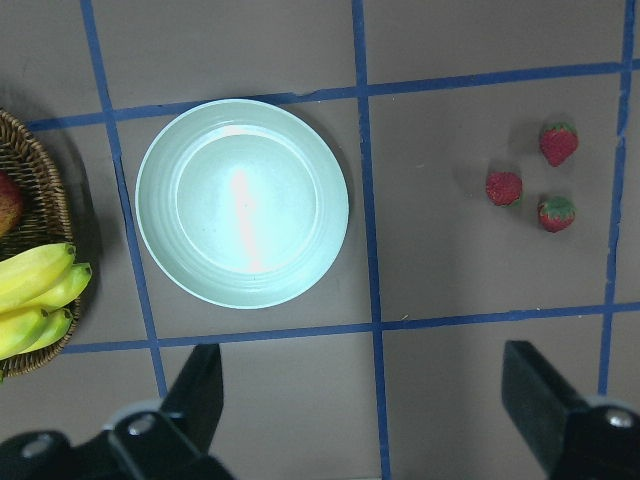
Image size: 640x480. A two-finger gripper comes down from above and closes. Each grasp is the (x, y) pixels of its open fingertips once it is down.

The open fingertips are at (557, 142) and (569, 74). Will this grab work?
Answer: No

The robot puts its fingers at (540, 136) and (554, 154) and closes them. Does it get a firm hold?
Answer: No

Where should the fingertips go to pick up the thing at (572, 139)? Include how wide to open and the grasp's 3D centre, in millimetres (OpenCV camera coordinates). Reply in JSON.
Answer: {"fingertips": [[542, 175], [558, 110]], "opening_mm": 59, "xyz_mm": [205, -87, 431]}

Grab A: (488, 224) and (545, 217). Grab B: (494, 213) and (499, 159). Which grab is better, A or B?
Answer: B

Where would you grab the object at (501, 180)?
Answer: [[485, 212], [512, 161]]

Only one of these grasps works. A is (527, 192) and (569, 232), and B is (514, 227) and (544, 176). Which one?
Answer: A

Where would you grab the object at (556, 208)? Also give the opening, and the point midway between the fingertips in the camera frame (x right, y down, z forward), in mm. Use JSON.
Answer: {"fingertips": [[535, 237], [564, 186]], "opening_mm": 54, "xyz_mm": [212, -26, 448]}

